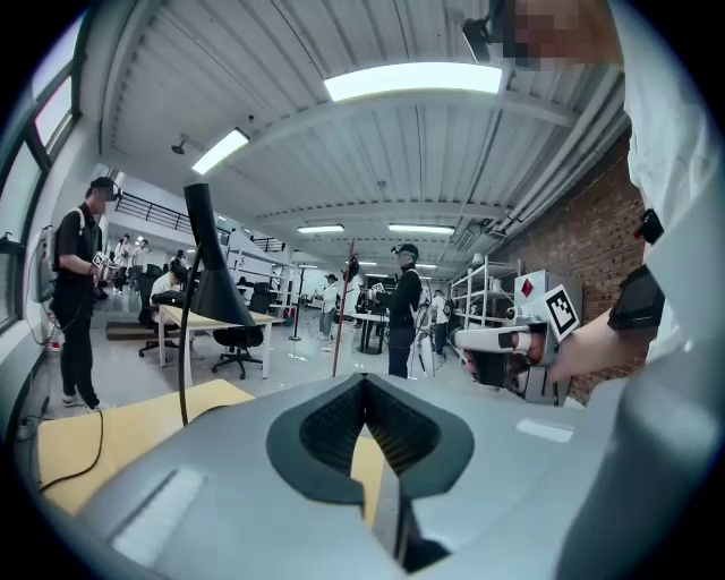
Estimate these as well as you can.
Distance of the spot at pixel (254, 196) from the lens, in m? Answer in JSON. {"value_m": 2.991}
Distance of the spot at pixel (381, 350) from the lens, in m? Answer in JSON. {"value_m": 3.514}
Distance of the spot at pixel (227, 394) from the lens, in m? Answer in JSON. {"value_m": 0.420}
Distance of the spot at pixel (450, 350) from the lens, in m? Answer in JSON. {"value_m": 4.007}
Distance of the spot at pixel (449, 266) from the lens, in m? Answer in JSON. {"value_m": 4.957}
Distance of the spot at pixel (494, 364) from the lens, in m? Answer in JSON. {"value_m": 0.207}
